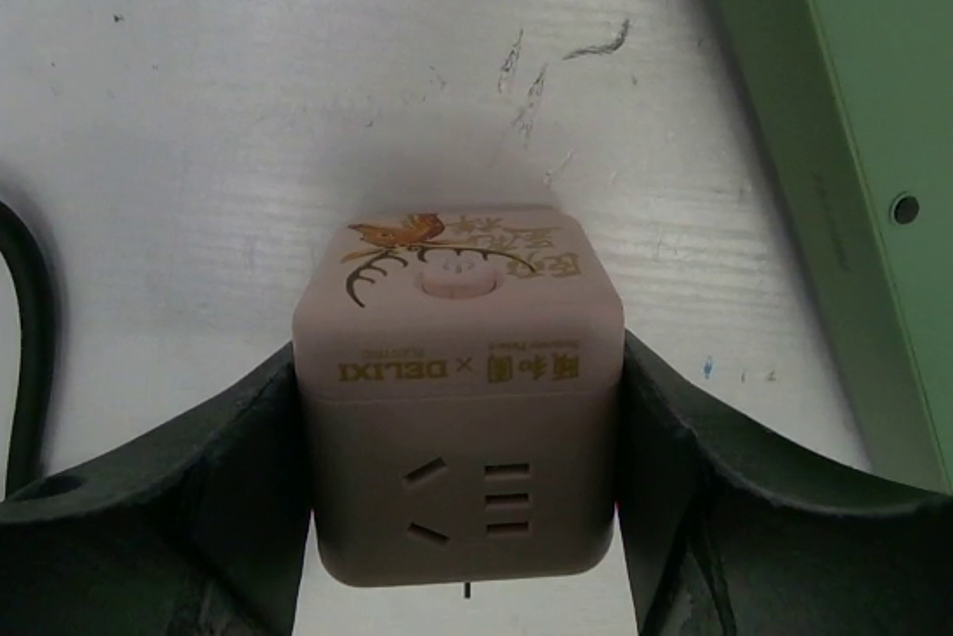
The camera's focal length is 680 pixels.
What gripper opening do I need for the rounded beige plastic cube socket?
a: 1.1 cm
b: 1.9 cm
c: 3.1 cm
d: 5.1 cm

d

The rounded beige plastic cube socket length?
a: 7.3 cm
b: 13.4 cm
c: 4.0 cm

a

